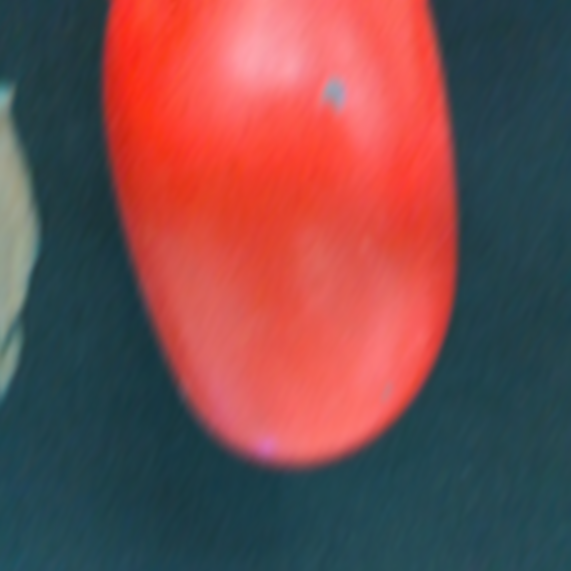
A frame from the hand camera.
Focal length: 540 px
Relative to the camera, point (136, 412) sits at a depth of 5.5 in.
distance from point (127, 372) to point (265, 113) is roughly 3.4 in
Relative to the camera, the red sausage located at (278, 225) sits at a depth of 2.7 in.
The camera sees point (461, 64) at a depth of 4.3 in.
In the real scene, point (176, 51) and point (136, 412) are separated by 3.6 in, point to point.
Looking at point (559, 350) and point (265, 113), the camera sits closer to point (265, 113).
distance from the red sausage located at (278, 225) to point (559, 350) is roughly 4.0 in
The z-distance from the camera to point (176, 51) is 2.5 in.
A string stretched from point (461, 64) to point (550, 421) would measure 3.1 in.
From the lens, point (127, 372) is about 5.3 in away.
